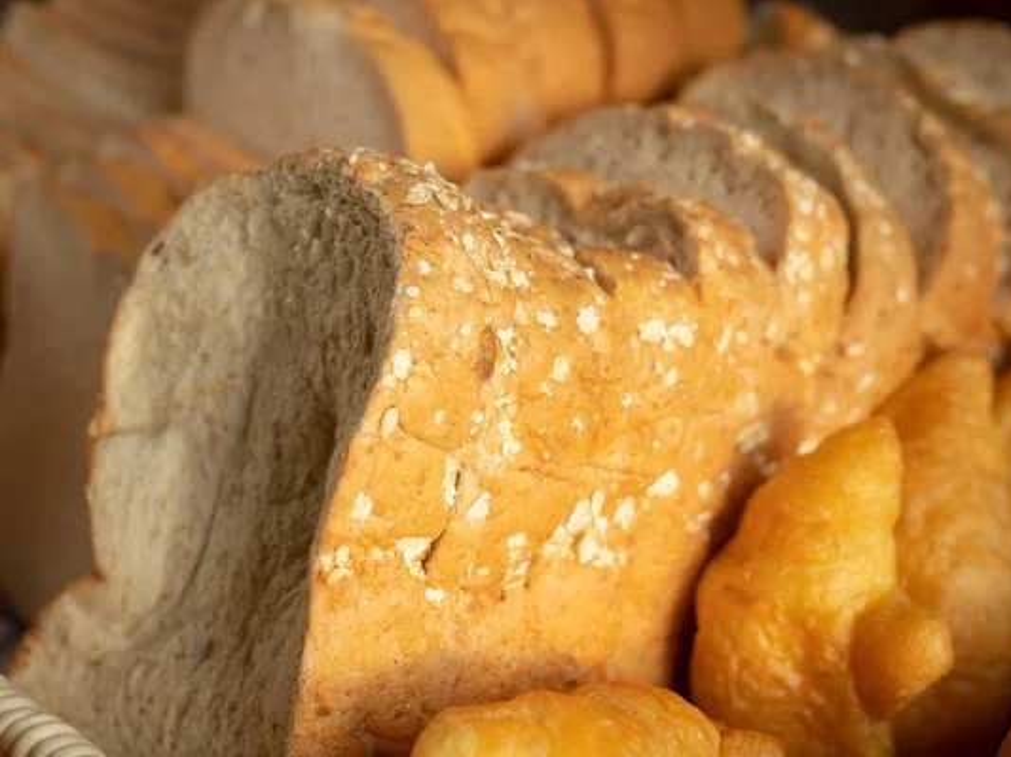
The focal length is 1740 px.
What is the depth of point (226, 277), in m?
0.37
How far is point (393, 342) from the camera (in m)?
0.32
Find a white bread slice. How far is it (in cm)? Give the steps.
Location: (748, 202)
Opposite edges: (619, 107), (839, 327)
Size in pixels = sqrt((839 - 619)^2 + (327 - 107)^2) = 311 px
Real size: about 7.5 cm
Depth = focal length * real size / size in pixels = 1740 * 7.5 / 311 = 42.0 cm
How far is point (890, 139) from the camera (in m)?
0.47
